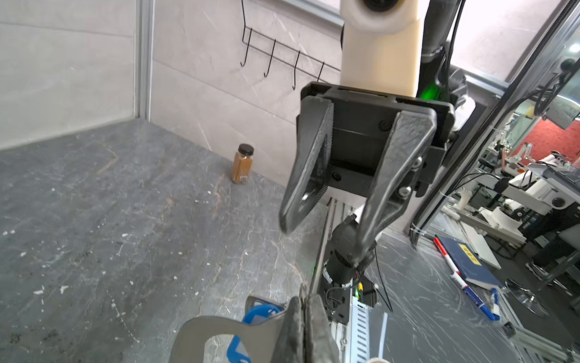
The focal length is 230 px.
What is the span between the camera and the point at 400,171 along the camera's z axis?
10.9 cm

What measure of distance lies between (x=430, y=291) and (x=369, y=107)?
24.93 inches

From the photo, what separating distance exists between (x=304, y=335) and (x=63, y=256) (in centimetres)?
49.0

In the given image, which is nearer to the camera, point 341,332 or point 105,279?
point 105,279

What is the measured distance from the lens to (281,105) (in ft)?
2.415

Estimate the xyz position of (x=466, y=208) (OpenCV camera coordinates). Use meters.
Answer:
(0.863, 0.122, 1.072)

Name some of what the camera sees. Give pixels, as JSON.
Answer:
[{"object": "blue-tagged key", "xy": [239, 344]}]

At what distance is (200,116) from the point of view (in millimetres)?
832

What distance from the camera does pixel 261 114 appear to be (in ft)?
2.518

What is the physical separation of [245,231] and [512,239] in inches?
47.72

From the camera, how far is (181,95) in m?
0.818

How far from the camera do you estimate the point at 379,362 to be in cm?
38.3

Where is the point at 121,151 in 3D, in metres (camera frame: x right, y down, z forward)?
(-0.444, -0.073, 0.645)

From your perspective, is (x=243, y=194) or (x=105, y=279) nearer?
(x=105, y=279)

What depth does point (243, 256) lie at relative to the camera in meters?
0.502

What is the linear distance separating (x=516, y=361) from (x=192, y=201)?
0.824m

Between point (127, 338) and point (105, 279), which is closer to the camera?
point (127, 338)

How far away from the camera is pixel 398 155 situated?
112 millimetres
